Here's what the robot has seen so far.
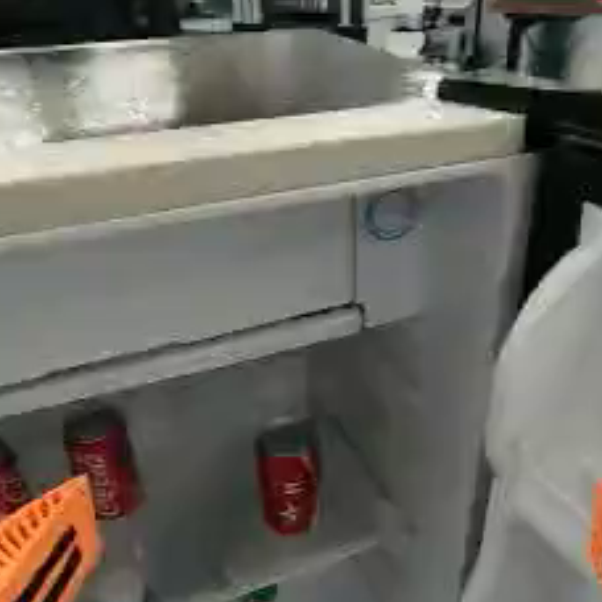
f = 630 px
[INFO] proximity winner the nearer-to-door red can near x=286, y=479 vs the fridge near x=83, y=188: The fridge.
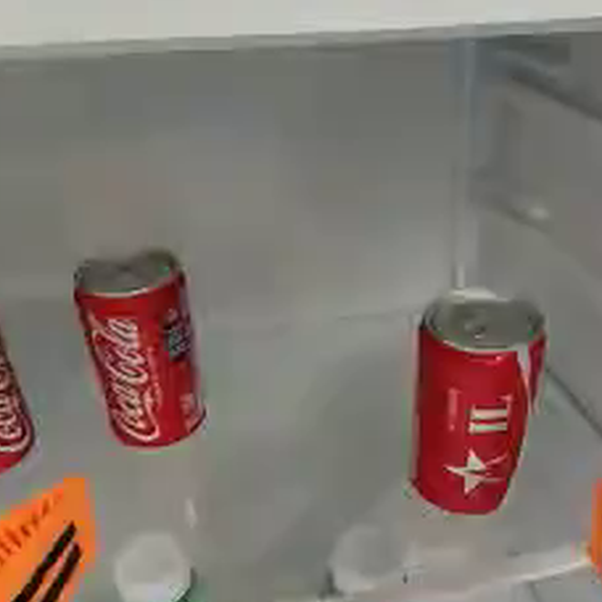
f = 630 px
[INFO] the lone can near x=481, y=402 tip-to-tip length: 4.4 inches.
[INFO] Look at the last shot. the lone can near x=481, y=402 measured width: 2.2 inches.
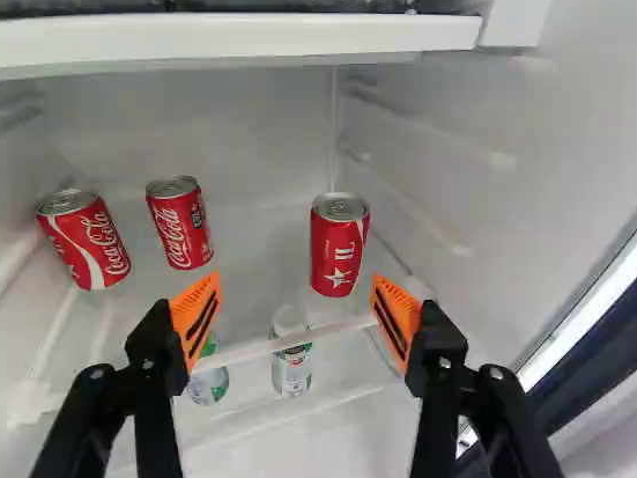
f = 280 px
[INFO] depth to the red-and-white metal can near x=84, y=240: 10.8 inches.
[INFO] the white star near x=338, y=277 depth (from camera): 11.2 inches.
